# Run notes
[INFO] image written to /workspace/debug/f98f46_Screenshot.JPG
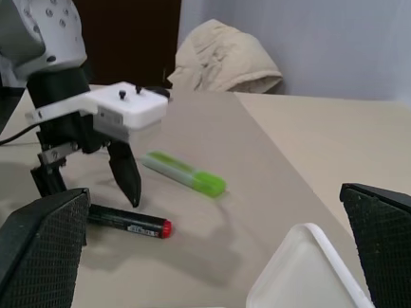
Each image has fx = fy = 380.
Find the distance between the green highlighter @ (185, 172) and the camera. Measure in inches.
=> Around 18.3 in.
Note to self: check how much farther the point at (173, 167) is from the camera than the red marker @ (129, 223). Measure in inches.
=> Around 4.5 in.
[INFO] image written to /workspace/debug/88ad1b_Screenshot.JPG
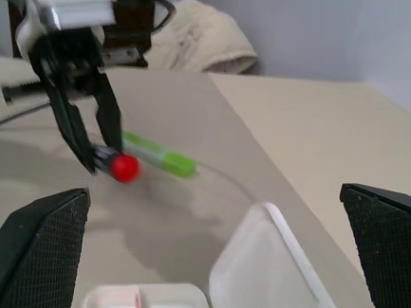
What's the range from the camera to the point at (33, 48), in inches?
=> Around 10.8 in.
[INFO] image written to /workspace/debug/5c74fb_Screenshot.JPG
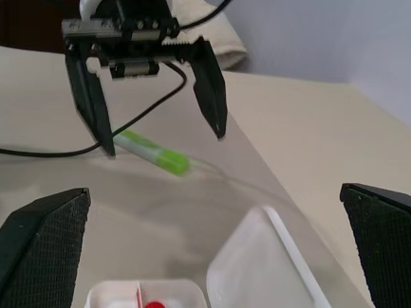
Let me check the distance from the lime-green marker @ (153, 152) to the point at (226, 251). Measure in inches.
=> Around 8.3 in.
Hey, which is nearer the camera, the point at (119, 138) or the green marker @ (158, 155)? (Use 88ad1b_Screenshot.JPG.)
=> The point at (119, 138).
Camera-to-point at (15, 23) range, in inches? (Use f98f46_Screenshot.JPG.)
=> Around 10.5 in.
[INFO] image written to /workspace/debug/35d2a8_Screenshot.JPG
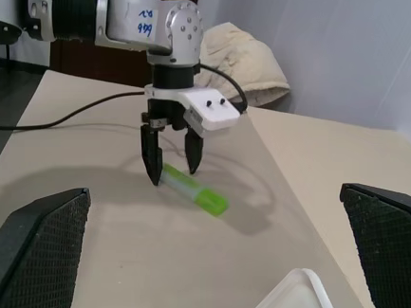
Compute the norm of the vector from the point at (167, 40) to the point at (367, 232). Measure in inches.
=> Around 12.0 in.
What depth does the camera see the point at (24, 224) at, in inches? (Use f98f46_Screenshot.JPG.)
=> Around 2.7 in.
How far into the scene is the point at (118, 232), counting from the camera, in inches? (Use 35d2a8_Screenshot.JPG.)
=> Around 15.0 in.
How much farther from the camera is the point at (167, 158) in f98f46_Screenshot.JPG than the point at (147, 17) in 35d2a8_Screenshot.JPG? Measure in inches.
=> 5.5 in.
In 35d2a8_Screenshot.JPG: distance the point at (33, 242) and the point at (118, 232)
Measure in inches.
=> Around 13.0 in.
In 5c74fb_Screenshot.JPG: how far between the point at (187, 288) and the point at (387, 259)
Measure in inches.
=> Around 9.6 in.
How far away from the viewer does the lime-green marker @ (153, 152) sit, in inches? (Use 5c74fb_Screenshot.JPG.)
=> Around 17.9 in.
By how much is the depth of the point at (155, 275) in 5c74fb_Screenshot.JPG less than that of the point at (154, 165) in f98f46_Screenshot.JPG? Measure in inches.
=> 6.9 in.
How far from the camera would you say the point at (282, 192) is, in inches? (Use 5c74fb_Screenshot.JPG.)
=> Around 18.2 in.
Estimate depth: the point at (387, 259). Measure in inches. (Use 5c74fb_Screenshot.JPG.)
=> Around 3.2 in.
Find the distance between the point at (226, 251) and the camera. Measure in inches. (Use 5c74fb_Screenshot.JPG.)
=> Around 10.9 in.
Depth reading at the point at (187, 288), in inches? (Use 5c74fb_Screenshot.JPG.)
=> Around 11.8 in.
